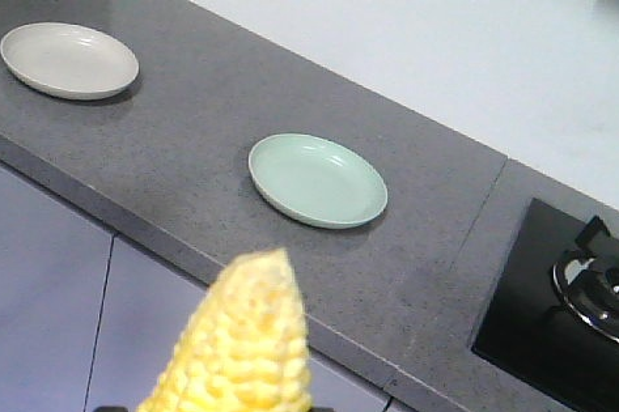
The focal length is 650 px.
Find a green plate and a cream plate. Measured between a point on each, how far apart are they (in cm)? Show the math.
Green plate: at (317, 182), depth ≈ 90.6 cm
Cream plate: at (73, 62), depth ≈ 97.3 cm
Gap in the image plane ≈ 40.3 cm
Depth gap = 97.3 - 90.6 = 6.7 cm
Total distance = √(gap in the image plane² + depth gap²) = √(40.3² + 6.7²) = 40.9 cm
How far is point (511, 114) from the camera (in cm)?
107.4
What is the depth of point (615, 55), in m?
0.960
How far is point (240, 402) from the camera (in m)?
0.109
